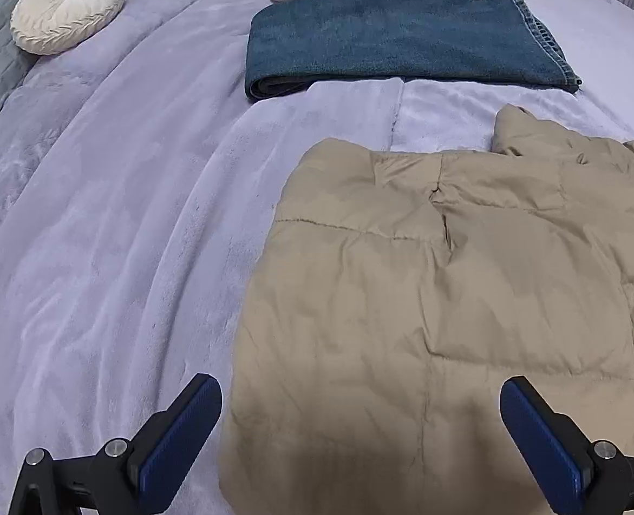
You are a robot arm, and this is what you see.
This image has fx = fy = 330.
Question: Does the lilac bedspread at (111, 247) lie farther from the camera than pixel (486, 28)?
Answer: No.

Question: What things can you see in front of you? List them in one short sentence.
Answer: I can see a tan quilted garment, a folded blue garment, a round cream cushion and a soft lilac cover.

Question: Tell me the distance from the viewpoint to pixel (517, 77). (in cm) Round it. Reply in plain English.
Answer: From where the picture was taken, pixel (517, 77) is about 32 cm away.

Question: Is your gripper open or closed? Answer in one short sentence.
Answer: My gripper is open.

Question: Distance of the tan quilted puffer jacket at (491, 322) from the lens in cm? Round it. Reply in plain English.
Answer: The camera is separated from the tan quilted puffer jacket at (491, 322) by 15 cm.

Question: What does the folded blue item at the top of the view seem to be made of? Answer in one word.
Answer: Denim

